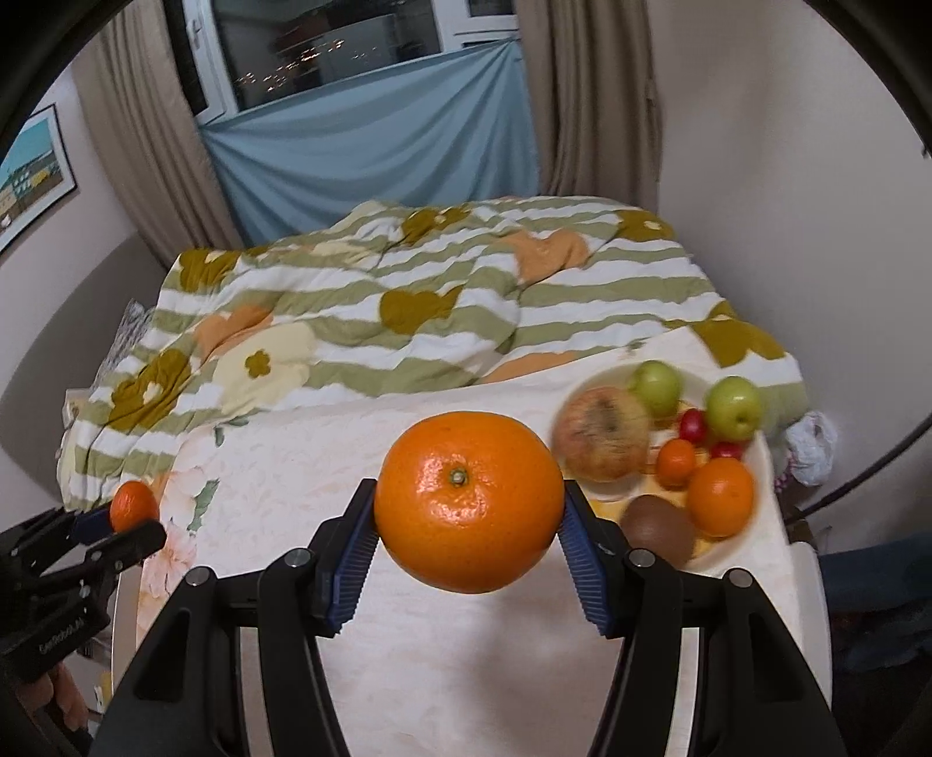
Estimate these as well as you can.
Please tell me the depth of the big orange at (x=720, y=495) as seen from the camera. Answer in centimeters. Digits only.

19.6

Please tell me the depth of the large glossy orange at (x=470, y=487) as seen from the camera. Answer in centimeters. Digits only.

9.0

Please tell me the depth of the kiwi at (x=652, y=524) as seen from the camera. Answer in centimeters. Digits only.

20.1

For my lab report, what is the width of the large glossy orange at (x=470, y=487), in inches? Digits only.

2.1

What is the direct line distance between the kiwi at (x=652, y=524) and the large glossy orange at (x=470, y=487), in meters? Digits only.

0.173

